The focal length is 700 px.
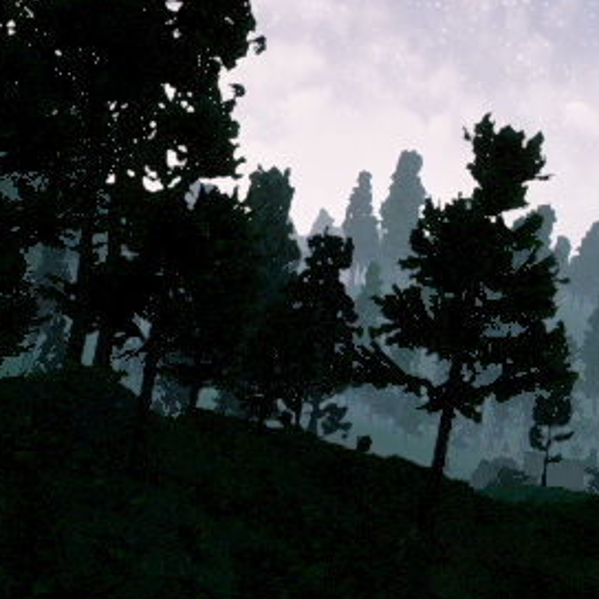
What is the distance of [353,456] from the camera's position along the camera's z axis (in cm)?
2265

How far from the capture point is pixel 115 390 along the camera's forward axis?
53.4 ft

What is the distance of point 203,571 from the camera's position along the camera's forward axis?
36.1ft

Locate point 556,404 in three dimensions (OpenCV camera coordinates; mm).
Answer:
(28238, 11540, 73471)

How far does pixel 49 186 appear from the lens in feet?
89.2

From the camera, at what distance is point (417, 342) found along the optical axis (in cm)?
1758

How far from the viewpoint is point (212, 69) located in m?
31.9

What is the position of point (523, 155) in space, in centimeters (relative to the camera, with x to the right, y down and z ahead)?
(613, -396, 1853)

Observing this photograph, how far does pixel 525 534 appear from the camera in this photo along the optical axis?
19436mm

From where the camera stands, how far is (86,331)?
460 inches

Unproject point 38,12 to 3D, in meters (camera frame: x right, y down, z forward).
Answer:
(-8.71, -9.98, 27.06)

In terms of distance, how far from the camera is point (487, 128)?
62.9 feet
